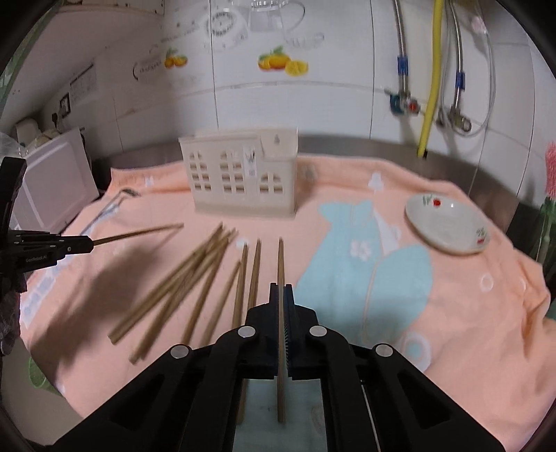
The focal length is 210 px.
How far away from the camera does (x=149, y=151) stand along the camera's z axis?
0.447 meters

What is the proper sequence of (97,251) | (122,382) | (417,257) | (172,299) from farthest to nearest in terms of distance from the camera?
(97,251) > (417,257) > (172,299) > (122,382)

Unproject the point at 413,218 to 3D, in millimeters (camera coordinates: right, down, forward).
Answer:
(234, -30, 316)

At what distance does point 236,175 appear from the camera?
1.056 feet

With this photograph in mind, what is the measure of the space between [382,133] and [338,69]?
16.2 cm

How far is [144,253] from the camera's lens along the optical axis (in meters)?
0.297

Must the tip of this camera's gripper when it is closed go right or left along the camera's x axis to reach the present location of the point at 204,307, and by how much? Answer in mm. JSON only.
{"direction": "left", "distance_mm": 84}

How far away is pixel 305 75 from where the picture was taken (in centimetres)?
33.1

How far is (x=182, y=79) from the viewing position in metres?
0.351

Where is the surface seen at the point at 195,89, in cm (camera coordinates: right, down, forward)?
(-18.1, -32.5, 36.8)

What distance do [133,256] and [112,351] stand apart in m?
0.167

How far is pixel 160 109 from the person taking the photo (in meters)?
0.399

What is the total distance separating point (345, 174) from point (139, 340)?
0.446 metres

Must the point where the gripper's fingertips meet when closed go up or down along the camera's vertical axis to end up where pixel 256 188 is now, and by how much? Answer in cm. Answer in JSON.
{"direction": "up", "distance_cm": 11.2}

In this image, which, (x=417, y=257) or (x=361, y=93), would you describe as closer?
(x=417, y=257)

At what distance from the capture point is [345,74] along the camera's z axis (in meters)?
0.315

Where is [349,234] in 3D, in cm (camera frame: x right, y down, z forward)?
(11.3, -0.3, 32.2)

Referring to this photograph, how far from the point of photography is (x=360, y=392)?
0.044 m

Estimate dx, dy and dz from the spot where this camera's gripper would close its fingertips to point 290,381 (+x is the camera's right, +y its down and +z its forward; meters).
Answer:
(0.010, 0.093, 0.030)

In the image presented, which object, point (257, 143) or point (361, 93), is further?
point (361, 93)

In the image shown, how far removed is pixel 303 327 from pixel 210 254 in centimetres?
23.6

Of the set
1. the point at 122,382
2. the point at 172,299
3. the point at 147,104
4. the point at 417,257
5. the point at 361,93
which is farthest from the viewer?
the point at 147,104

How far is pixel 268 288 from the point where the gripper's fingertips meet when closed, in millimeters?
120

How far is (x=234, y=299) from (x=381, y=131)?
42.0 centimetres

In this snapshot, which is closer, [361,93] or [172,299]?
[172,299]

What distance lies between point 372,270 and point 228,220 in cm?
24.5

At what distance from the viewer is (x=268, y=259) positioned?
0.938 feet
